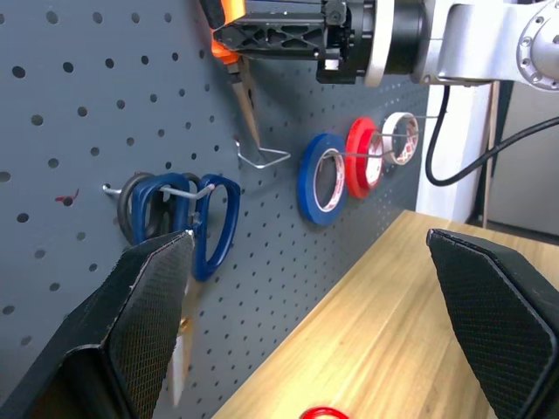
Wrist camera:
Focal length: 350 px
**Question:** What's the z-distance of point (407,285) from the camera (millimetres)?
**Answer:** Looks like 517 mm.

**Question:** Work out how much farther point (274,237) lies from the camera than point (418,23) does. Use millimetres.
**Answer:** By about 159 mm.

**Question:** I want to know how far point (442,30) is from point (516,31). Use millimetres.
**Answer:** I get 42 mm.

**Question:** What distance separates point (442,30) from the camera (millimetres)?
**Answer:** That's 213 mm.

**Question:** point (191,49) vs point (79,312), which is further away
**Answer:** My answer is point (191,49).

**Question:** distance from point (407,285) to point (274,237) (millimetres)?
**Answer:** The distance is about 256 mm.

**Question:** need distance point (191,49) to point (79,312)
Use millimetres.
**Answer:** Approximately 230 mm.

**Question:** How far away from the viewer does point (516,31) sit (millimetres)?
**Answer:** About 205 mm.

